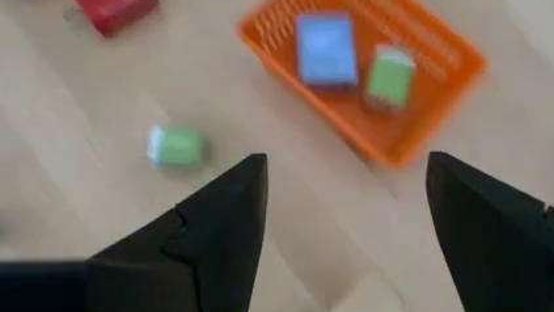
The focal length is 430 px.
Operator: To grasp the green charger block at (x=388, y=80), what opening width is needed?
[A] 2.1 cm
[B] 3.2 cm
[C] 4.9 cm
Robot: B
Operator: How much does the green charger block at (x=388, y=80) measure along its longest side?
[A] 4.8 cm
[B] 29.0 cm
[C] 15.9 cm
[D] 8.7 cm
Robot: A
Operator: depth of the green charger block at (x=388, y=80)
[A] 32.0 cm
[B] 15.2 cm
[C] 7.2 cm
Robot: A
